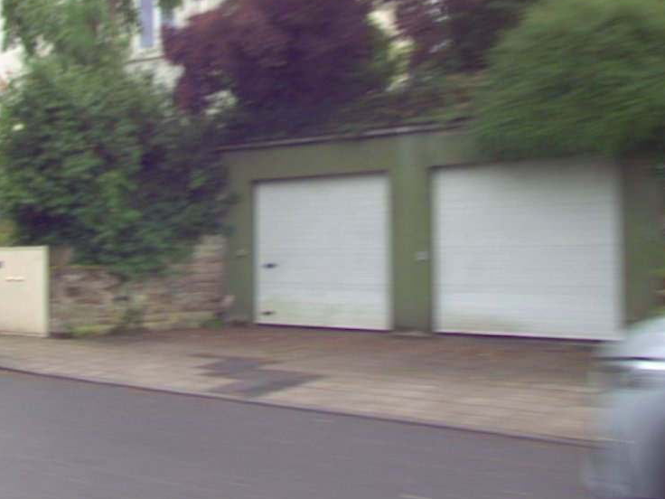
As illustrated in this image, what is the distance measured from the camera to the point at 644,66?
10672 millimetres

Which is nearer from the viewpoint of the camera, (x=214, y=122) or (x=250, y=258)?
(x=250, y=258)

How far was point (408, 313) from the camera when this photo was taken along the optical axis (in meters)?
12.6

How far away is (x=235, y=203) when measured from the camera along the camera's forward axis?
1417 centimetres

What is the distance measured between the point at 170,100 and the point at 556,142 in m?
5.86

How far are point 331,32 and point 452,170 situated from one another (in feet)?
8.04

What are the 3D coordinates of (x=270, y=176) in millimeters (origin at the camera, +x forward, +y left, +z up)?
(14031, 979, 1106)

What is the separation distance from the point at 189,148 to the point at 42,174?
9.15 ft

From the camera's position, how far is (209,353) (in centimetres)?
1009

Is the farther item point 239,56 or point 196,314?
point 196,314

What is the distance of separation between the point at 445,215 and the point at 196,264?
3.92 meters

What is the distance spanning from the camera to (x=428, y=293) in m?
12.5

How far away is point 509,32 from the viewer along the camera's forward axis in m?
14.2

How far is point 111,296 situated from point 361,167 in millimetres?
4020

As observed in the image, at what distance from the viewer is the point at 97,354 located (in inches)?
395

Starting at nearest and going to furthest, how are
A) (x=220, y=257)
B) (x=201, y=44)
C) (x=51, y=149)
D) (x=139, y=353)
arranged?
(x=139, y=353) < (x=51, y=149) < (x=201, y=44) < (x=220, y=257)

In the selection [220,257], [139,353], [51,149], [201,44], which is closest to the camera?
[139,353]

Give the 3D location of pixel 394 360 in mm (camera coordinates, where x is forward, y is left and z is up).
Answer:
(9354, -610, -1089)

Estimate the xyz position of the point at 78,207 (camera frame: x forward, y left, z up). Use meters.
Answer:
(12.37, 3.59, 0.57)

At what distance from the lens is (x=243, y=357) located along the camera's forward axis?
9.68 meters

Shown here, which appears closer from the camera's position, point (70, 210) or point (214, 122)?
point (70, 210)

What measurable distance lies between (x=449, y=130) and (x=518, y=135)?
1.17 metres

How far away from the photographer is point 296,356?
974 cm
